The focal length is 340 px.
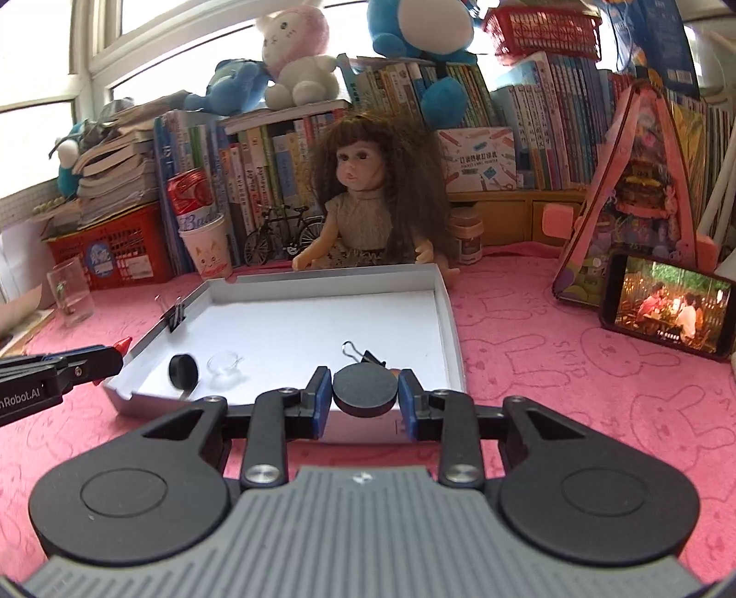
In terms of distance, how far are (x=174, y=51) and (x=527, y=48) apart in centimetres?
77.6

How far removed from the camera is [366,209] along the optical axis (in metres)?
0.436

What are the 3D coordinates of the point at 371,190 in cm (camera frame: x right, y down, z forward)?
(1.0, -13.0, 42.1)

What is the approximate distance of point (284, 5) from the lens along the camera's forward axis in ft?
1.700

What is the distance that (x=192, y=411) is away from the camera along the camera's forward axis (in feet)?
0.255

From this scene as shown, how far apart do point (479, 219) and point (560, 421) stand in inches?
16.67

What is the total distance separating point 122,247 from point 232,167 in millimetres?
280

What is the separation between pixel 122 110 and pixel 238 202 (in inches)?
16.94

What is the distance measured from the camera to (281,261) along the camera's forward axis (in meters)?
0.556

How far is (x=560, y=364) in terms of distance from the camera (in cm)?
25.6

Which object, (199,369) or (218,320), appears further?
(218,320)

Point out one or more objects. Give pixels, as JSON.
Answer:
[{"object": "black binder clip", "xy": [364, 354]}, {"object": "phone", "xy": [667, 304]}, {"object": "flat black disc", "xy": [365, 389]}]

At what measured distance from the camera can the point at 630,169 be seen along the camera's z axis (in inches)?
9.73

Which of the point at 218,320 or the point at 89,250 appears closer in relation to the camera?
the point at 218,320

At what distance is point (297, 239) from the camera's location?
21.75 inches

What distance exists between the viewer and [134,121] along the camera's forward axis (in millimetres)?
492

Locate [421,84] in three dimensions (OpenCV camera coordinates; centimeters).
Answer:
(9.3, -33.8, 47.6)

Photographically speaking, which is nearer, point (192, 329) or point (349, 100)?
point (192, 329)
